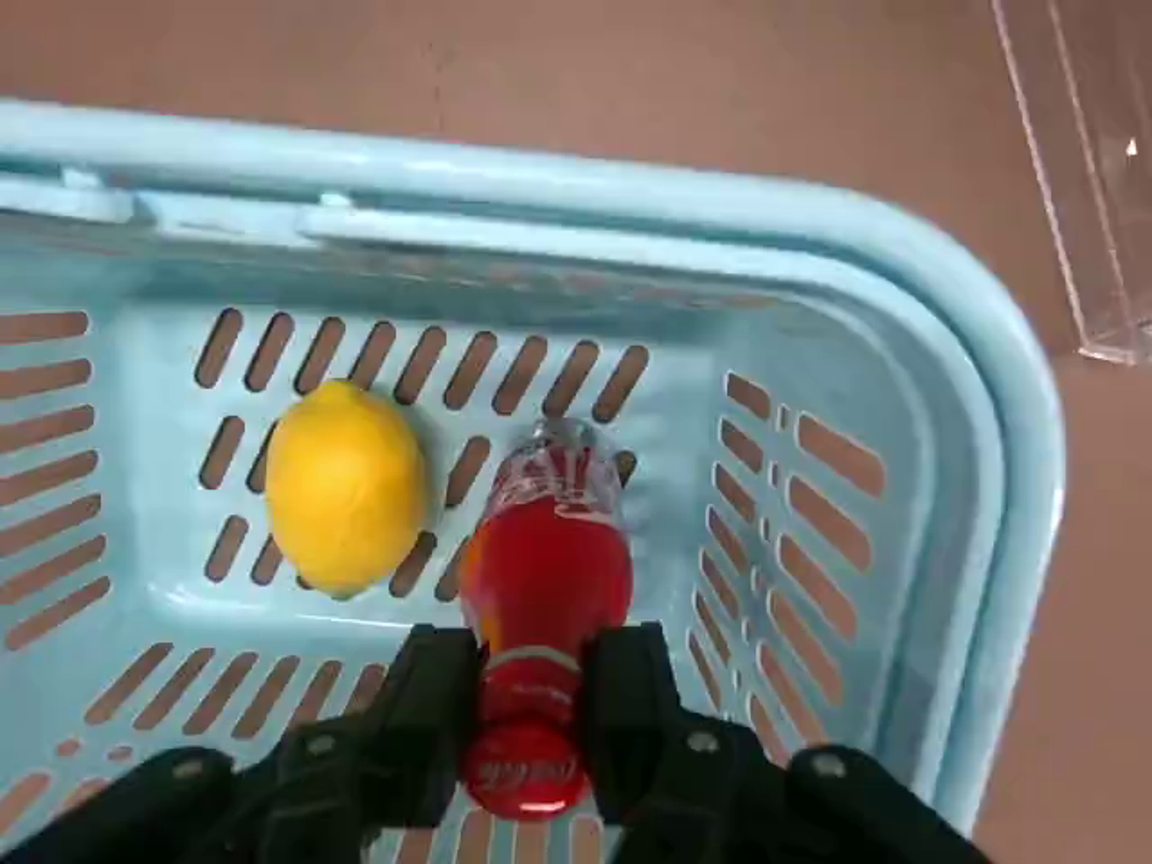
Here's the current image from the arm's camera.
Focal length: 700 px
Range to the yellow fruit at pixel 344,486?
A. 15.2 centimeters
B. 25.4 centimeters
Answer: B. 25.4 centimeters
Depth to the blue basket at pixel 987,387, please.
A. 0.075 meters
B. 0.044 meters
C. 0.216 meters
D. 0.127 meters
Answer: D. 0.127 meters
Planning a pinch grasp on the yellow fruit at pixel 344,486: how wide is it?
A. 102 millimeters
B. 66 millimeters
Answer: B. 66 millimeters
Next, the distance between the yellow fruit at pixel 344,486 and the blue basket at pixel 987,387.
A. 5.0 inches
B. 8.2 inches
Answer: B. 8.2 inches
